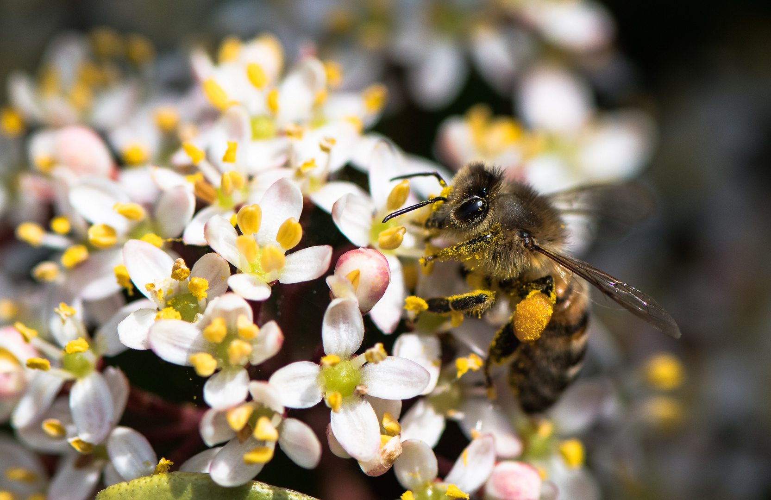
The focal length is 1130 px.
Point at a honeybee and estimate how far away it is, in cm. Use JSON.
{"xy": [529, 274], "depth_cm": 5.5}
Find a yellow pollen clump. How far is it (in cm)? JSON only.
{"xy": [532, 316], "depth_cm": 5.4}
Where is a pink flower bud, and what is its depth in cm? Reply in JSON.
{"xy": [362, 276], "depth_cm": 5.1}
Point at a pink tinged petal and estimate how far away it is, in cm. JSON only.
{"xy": [91, 408], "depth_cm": 5.3}
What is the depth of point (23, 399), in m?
0.06
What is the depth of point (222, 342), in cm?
5.1
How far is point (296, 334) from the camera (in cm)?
5.4
